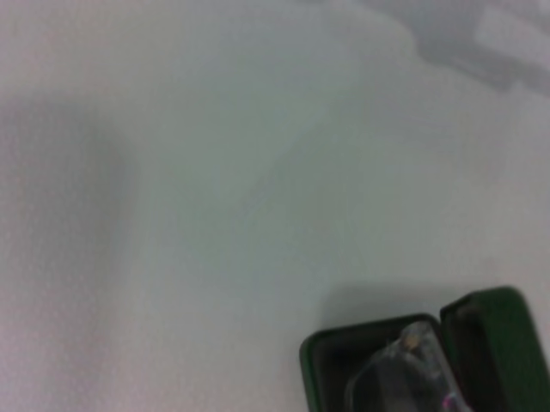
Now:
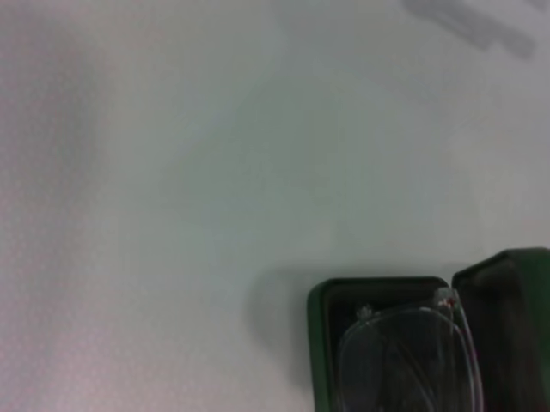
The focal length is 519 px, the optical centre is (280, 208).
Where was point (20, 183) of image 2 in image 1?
[66, 265]
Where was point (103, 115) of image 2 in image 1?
[139, 196]
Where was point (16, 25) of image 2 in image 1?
[61, 119]
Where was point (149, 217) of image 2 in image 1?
[183, 290]
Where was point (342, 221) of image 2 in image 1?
[369, 282]
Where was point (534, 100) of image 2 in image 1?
out of view
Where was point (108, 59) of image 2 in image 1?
[143, 143]
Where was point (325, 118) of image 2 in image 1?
[348, 180]
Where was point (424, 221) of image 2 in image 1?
[454, 277]
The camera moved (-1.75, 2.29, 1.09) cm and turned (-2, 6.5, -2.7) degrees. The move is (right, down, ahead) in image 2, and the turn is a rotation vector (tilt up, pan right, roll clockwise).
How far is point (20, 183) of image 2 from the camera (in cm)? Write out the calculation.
Same point in image 1: (66, 265)
Lens distortion: small
With the camera's turn undone = (66, 265) rotated by (2, -6.5, 2.7) degrees = (-8, 237)
Shift in y = 237 - 183 = 54 px
Pixels from centre = 237 - 208 = 29 px
Depth = (focal length × move down - pixels from centre × move ahead) / shift = (519 × 2.29 - 29 × 1.09) / 54 = (1188.51 - 31.61) / 54 = 1156.9 / 54 = 21.4 cm
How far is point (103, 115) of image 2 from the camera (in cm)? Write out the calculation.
Same point in image 1: (139, 196)
Lens distortion: small
With the camera's turn undone = (139, 196) rotated by (2, -6.5, 2.7) degrees = (74, 169)
Shift in y = 169 - 115 = 54 px
Pixels from centre = 169 - 208 = -39 px
Depth = (focal length × move down - pixels from centre × move ahead) / shift = (519 × 2.29 - (-39) × 1.09) / 54 = (1188.51 - (-42.51)) / 54 = 1231.02 / 54 = 22.8 cm
